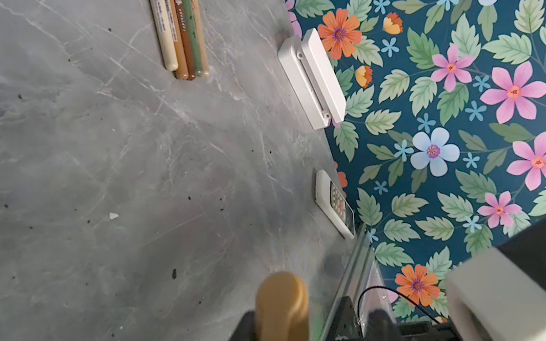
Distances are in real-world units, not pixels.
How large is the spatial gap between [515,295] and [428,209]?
60.7 cm

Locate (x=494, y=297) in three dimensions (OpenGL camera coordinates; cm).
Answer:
(6.7, -3.6, -9.8)

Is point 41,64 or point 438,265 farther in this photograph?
point 438,265

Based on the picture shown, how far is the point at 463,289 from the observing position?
0.105 metres

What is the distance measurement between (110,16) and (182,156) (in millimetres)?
111

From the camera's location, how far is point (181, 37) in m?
0.310

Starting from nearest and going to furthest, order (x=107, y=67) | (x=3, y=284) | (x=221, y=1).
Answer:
(x=3, y=284)
(x=107, y=67)
(x=221, y=1)

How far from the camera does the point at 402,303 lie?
731 mm

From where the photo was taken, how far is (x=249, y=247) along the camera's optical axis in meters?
0.352

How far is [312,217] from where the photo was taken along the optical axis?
494mm

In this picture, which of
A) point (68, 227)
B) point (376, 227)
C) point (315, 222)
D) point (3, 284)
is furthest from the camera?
point (376, 227)

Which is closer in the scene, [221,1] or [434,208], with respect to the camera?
[221,1]

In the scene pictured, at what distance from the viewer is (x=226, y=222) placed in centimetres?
32.9

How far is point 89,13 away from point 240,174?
18.2 cm

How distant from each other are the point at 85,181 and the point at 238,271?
15.5 cm

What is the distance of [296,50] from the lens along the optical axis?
0.517 meters

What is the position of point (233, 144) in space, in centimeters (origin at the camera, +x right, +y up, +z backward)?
(-3.8, 2.6, -36.2)

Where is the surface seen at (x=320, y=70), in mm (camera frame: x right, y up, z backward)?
(75, 145, -515)

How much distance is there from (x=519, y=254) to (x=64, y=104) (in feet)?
0.792

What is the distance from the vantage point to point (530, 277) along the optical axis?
0.322 feet

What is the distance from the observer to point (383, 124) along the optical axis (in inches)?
25.58

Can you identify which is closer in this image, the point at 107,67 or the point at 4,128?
the point at 4,128

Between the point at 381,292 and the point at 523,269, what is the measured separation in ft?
2.127
